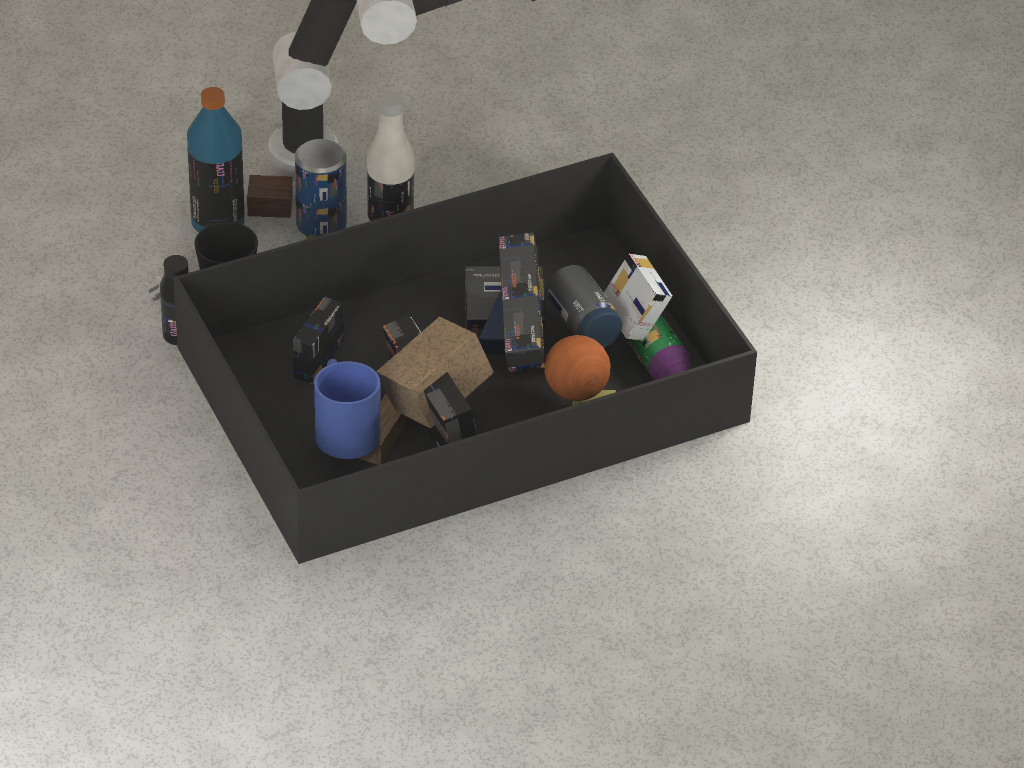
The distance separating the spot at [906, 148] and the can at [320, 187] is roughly 0.8m.
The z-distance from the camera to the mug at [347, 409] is 4.2m.
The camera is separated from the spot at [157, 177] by 4.7m.
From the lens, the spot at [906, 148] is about 4.7m away.
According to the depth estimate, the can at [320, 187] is 4.5m from the camera.
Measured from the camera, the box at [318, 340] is 4.3m away.
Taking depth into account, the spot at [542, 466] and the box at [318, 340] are 0.3m apart.
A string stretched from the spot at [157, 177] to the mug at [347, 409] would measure 0.6m.
